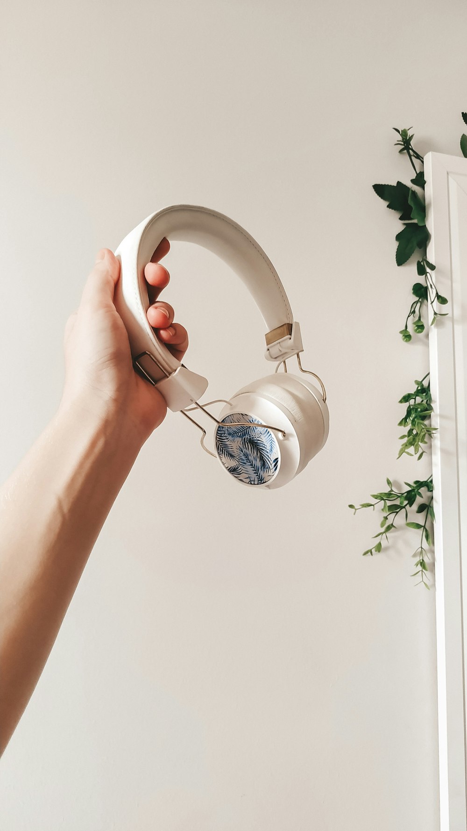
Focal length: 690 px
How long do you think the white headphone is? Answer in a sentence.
It's 0.190 m long.

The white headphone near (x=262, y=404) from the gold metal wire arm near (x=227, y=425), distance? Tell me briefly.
Approximately 0.027 m.

